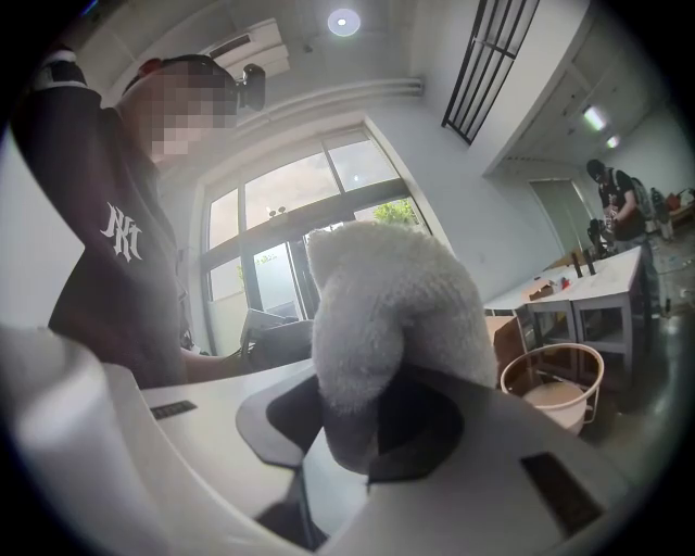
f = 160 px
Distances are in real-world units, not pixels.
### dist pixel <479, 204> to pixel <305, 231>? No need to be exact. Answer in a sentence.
They're about 8 ft apart.

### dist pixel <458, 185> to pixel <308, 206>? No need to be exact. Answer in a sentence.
They're about 7 ft apart.

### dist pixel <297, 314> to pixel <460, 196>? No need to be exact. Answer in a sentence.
They're about 9 ft apart.

